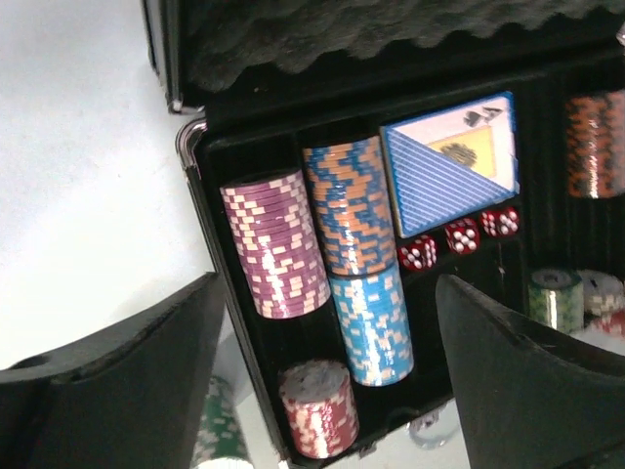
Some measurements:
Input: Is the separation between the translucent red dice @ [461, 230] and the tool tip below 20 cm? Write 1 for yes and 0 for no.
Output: 1
